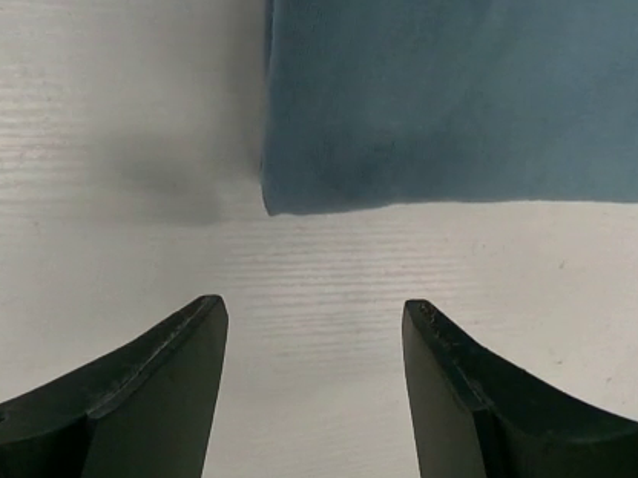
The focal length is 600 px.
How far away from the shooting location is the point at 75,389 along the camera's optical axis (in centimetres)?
8.8

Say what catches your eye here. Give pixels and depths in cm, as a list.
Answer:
- t-shirt (542, 19): 15.3 cm

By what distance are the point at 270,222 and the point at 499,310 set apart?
97mm

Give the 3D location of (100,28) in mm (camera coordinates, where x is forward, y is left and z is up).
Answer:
(133, 48, 46)

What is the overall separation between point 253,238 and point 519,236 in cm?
9.0

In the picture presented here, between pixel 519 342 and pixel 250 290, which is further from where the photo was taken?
pixel 519 342

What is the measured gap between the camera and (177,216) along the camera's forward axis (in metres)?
0.164

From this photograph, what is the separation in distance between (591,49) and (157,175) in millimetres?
120

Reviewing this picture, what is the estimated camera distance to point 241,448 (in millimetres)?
225

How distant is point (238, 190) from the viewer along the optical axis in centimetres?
16.4

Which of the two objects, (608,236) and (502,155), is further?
(608,236)

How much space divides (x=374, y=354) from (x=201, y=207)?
0.088m

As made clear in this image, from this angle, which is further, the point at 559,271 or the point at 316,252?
the point at 559,271

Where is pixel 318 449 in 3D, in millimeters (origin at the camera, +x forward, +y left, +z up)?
(237, 0, -84)

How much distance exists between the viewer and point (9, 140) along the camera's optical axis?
142 millimetres

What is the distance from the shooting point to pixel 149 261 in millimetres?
169

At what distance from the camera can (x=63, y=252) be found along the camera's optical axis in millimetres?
161

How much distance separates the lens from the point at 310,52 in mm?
145
